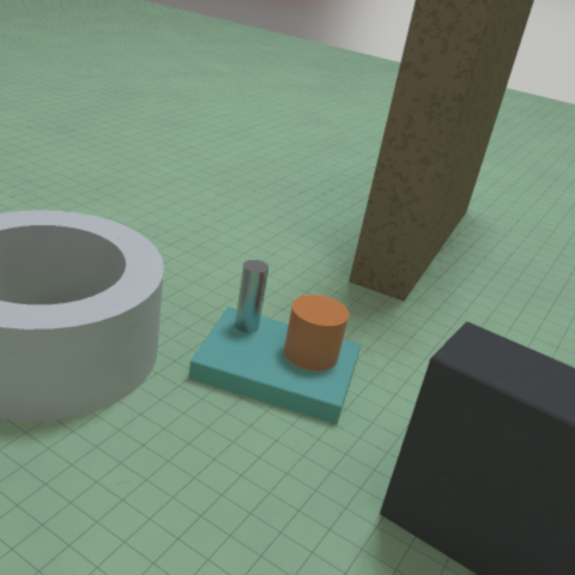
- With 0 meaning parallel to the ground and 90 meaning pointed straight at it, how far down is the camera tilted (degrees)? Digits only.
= 29
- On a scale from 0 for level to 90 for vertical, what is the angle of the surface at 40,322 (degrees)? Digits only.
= 1
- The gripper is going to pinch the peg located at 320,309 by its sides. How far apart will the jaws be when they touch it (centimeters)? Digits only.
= 2.8
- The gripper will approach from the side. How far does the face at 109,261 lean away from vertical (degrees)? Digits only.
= 0
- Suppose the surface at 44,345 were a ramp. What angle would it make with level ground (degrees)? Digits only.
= 90
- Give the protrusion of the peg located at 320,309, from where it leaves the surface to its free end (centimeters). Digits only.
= 2.6
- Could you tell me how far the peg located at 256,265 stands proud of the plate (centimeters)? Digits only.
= 3.6
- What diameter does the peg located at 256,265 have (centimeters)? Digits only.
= 1.3
